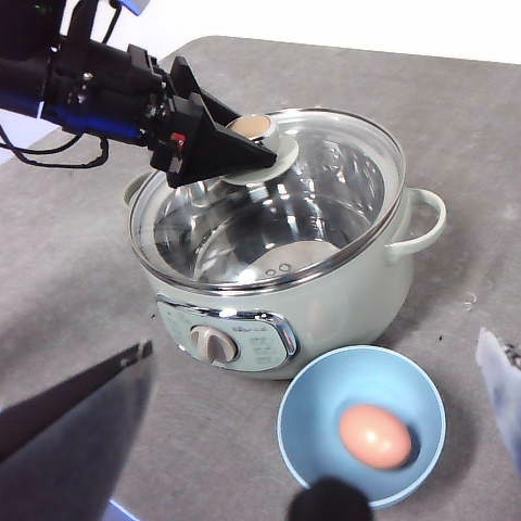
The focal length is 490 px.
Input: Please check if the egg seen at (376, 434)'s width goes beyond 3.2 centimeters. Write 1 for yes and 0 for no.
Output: 1
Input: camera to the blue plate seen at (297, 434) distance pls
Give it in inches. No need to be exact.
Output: 15
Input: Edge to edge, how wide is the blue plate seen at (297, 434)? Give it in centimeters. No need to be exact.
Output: 12
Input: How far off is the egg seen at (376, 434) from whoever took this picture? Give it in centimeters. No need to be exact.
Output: 36
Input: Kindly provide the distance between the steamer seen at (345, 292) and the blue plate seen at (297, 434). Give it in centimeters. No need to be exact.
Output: 11
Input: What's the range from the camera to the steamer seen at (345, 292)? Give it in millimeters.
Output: 368
